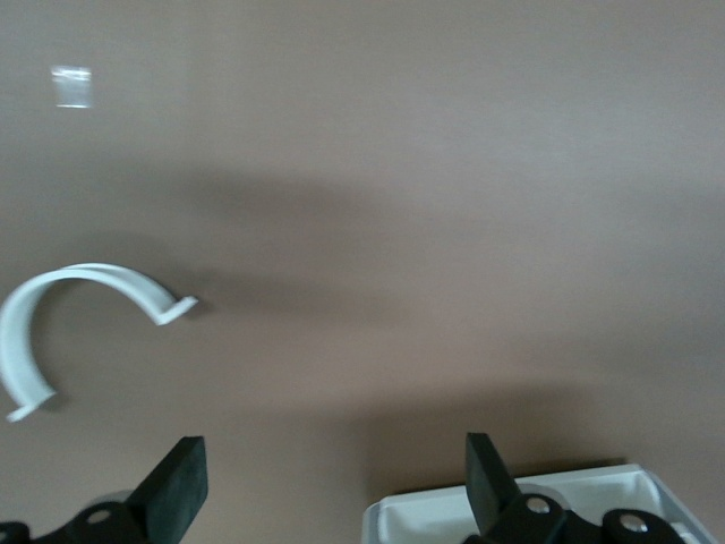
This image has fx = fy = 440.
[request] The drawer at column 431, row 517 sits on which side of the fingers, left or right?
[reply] right
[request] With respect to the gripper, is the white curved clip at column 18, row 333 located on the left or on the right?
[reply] left
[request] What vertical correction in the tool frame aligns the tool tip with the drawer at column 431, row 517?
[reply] down: 19.6 cm
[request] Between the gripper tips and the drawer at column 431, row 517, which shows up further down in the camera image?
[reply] the drawer at column 431, row 517
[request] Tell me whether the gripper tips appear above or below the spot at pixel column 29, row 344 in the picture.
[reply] below
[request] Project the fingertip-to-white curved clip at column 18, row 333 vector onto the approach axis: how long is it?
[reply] approx. 22.4 cm
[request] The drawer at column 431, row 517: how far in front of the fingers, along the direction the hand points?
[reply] approx. 24.8 cm
